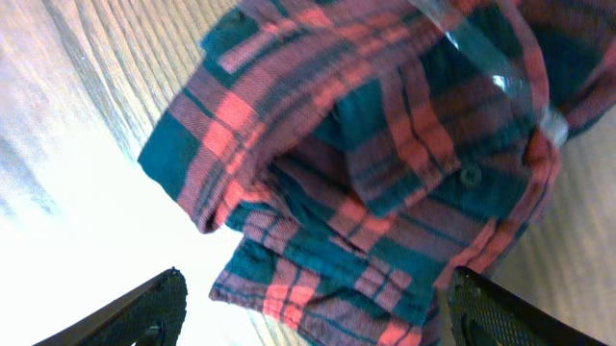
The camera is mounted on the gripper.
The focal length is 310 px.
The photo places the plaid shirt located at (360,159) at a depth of 147 millimetres.
